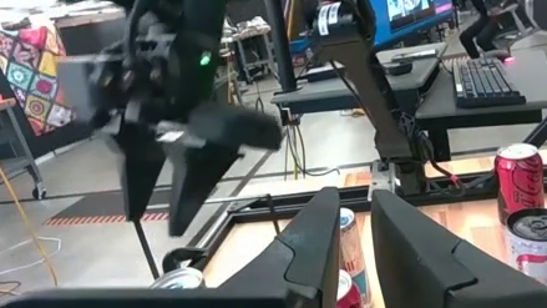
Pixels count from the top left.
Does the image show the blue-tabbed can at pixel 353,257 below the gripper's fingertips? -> yes
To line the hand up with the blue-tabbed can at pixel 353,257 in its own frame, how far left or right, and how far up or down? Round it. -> 1 in to the right, then 10 in down
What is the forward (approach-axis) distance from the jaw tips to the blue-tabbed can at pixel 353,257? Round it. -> 12 in
